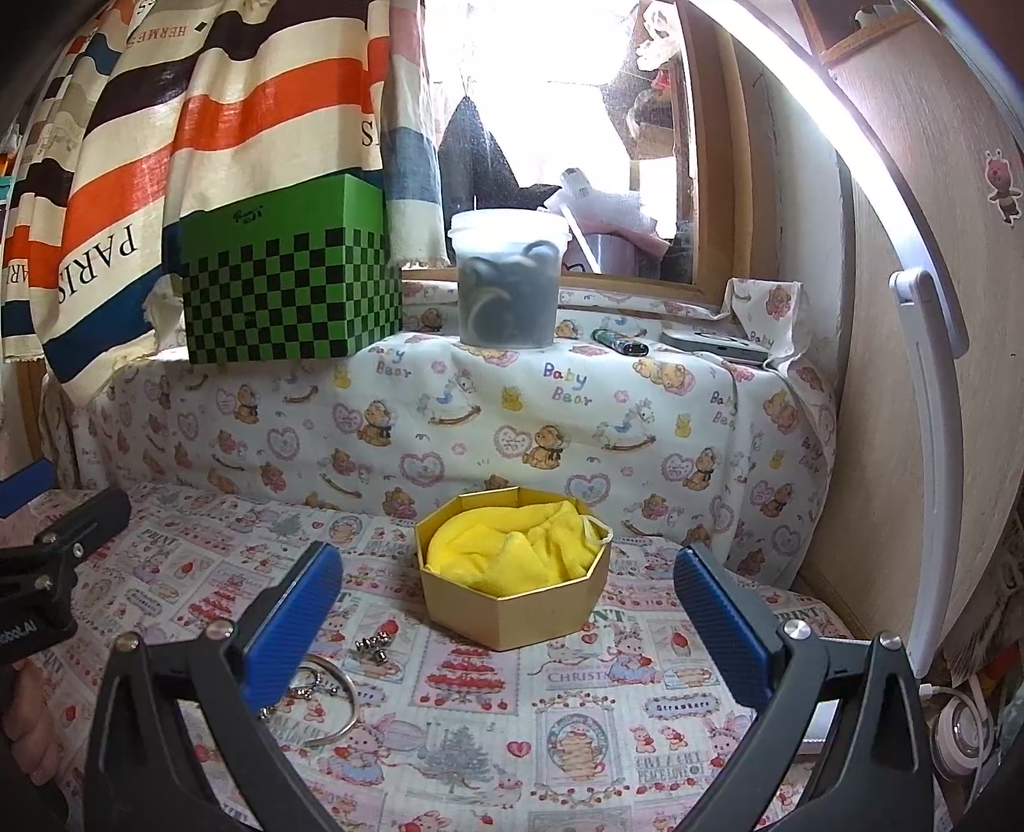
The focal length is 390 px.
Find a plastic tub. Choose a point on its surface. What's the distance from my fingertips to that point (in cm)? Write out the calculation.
Where the fingertips would meet: at (512, 540), depth ≈ 12.9 cm
Plastic tub: at (510, 252), depth ≈ 25.7 cm
Forward = object depth − fingertip depth = 25.7 − 12.9 = 12.8 cm
Right of the fingertips ≈ 0.0 cm
Down from the fingertips ≈ -16.4 cm
Straight-line distance = √(forward² + right² + down²) = √(12.8² + 0.0² + (-16.4)²) = 20.8 cm
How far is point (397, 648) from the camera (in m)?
0.19
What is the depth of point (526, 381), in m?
0.27
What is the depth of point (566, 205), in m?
0.42
